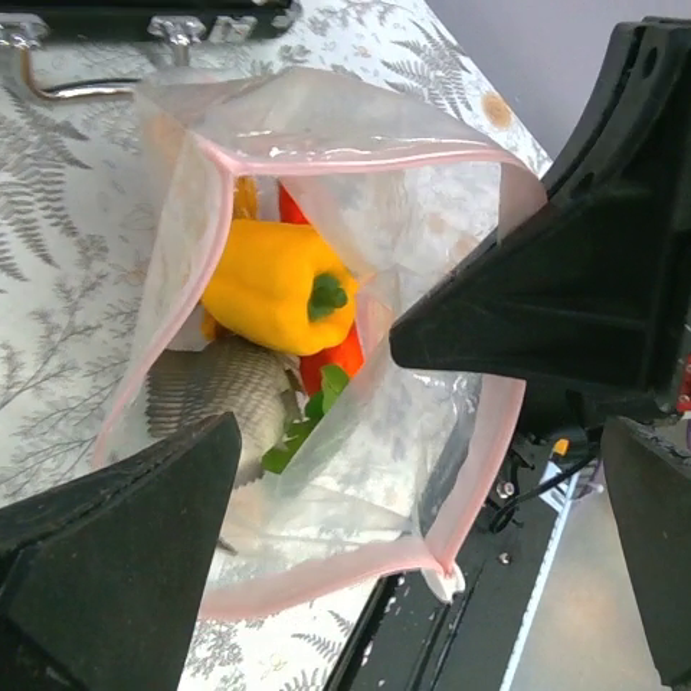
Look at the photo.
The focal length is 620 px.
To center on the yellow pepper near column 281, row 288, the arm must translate left.
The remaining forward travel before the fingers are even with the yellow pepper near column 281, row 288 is 0.141 meters.
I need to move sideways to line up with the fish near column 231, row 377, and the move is 0.094 meters to the left.
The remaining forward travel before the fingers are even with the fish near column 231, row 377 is 0.104 meters.
